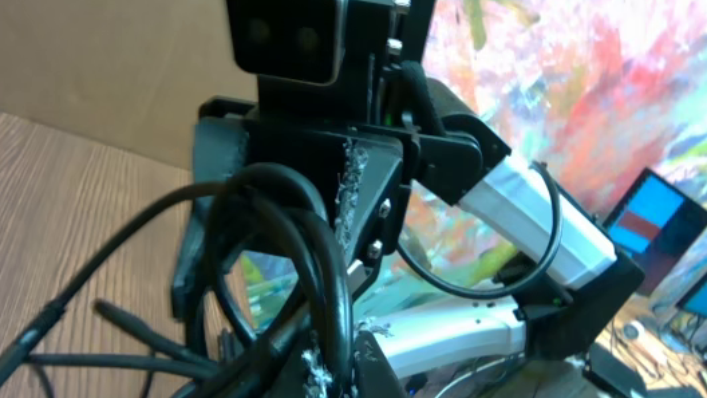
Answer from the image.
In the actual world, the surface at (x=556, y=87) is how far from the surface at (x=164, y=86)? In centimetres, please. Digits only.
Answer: 90.8
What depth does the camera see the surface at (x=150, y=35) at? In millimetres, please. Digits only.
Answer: 706
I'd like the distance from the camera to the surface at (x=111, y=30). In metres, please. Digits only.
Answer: 0.682
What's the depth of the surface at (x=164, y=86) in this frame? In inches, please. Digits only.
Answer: 30.0
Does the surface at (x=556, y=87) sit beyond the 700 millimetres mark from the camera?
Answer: yes
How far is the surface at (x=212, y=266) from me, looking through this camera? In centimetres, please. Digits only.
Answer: 13.5
